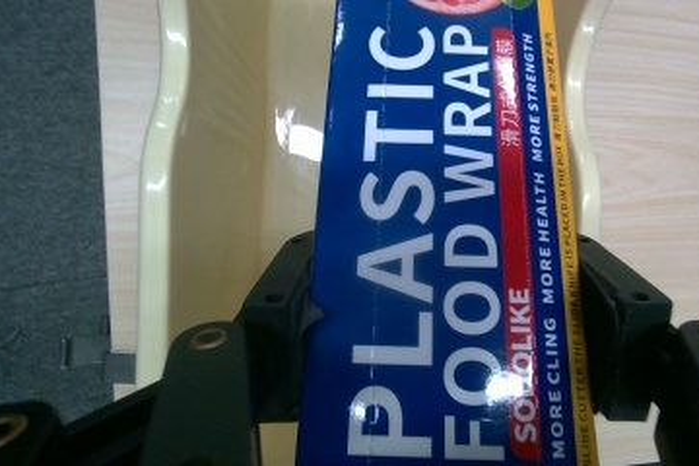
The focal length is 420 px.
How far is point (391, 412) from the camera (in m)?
0.08
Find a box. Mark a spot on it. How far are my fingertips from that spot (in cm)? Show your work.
Where the fingertips would meet: pixel (430, 261), depth ≈ 11.4 cm
Box: pixel (447, 379), depth ≈ 7.9 cm
Ahead = object depth - fingertip depth = 7.9 - 11.4 = -3.5 cm
Right of the fingertips ≈ 0.0 cm
Down from the fingertips ≈ 2.0 cm
Distance = √(ahead² + right² + down²) = √((-3.5)² + 0.0² + 2.0²) = 4.0 cm
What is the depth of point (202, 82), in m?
0.17
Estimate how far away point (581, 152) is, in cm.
17.1
